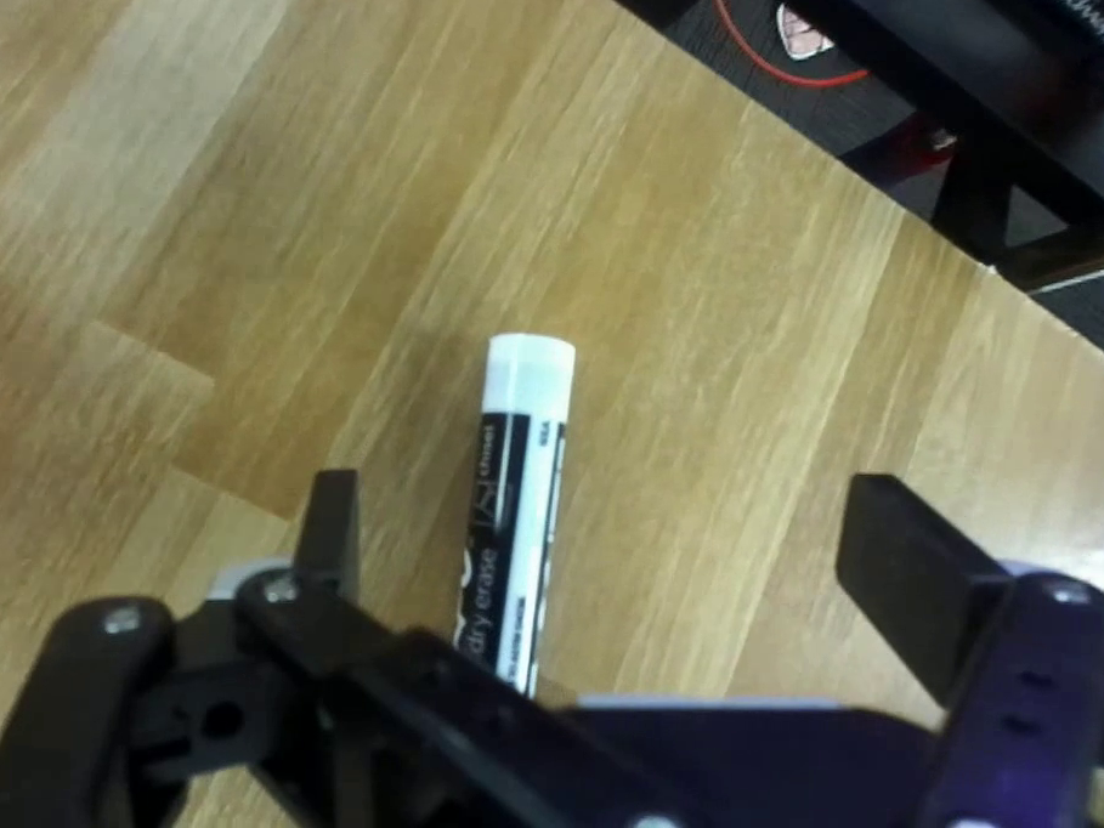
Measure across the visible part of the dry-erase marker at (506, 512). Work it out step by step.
True size: about 1.7 cm
Edge pixels: (472, 508), (557, 518)
Size in pixels = sqrt((557 - 472)^2 + (518 - 508)^2) = 86 px
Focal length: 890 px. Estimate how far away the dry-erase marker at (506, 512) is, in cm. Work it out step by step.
Distance = focal length * true size / size in pixels = 890 * 1.7 / 86 = 17.6 cm
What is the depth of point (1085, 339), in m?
0.273
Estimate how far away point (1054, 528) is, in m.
0.242
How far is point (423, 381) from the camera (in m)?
0.193
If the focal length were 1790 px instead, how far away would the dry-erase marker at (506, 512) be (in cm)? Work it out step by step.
Distance = focal length * true size / size in pixels = 1790 * 1.7 / 86 = 35.4 cm
